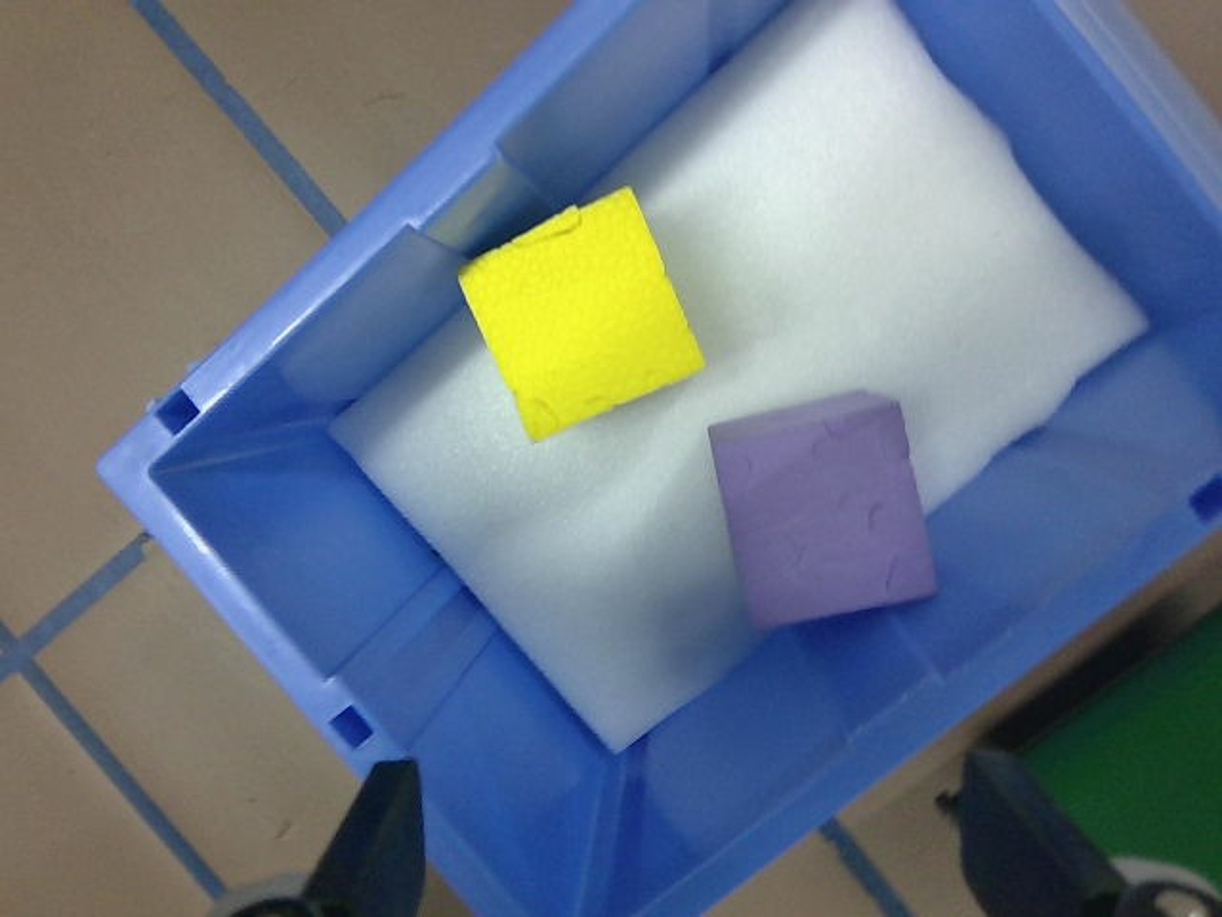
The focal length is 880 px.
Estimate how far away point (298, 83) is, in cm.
35.7
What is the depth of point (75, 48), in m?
0.363
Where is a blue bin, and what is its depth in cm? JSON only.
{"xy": [548, 822], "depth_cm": 28.4}
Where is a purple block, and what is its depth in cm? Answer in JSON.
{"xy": [829, 539], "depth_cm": 27.6}
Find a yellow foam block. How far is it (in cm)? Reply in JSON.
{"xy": [575, 304], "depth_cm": 27.1}
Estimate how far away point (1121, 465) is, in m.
0.263
